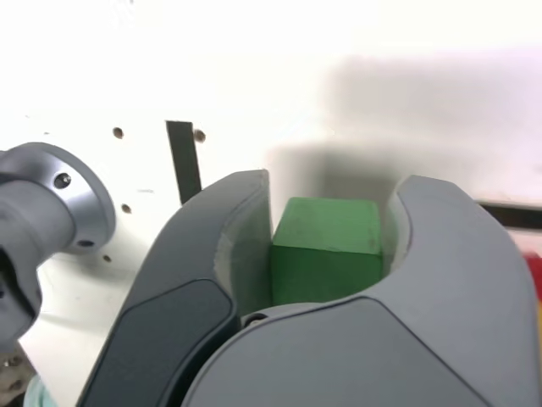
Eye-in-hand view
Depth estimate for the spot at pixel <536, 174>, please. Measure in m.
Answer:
Approx. 0.190 m.
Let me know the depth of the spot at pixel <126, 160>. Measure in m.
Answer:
Approx. 0.251 m.
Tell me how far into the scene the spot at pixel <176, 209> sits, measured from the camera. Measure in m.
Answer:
Approx. 0.265 m.
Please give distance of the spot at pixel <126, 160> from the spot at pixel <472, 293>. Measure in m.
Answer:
Approx. 0.245 m.
